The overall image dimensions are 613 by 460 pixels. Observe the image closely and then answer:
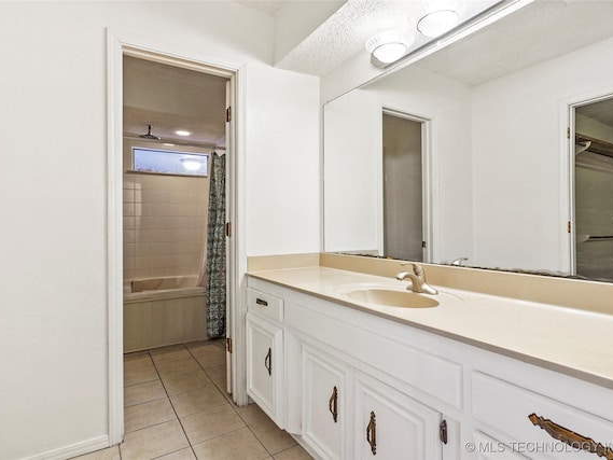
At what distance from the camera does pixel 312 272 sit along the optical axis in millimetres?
2041

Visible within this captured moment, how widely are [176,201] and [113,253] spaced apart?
2.61 meters

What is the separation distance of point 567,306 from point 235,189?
1.70 metres

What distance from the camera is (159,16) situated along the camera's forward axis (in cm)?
182

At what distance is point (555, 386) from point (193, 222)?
417cm

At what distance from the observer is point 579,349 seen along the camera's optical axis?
710 millimetres

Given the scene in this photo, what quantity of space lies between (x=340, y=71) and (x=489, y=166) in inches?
47.1

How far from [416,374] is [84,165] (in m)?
1.72

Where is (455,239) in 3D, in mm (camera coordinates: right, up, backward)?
(679, -44, -1521)

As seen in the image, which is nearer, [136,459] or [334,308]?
[334,308]

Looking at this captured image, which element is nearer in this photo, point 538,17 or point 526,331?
point 526,331

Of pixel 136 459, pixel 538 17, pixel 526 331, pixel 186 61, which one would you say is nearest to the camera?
pixel 526 331

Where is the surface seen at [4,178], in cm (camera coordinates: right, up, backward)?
(-132, 23, -152)

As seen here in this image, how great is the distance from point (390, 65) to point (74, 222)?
5.82 feet

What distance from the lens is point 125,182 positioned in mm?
3937

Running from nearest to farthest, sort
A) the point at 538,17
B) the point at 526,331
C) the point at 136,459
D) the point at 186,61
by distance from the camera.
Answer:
the point at 526,331 < the point at 538,17 < the point at 136,459 < the point at 186,61

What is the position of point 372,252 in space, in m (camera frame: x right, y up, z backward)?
(0.39, -0.13, -1.99)

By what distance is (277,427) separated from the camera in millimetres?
1841

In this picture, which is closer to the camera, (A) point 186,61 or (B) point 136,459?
(B) point 136,459

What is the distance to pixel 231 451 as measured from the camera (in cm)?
163

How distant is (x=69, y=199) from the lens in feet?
5.36

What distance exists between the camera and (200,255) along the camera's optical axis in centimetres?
434

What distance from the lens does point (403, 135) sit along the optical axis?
1.80 metres
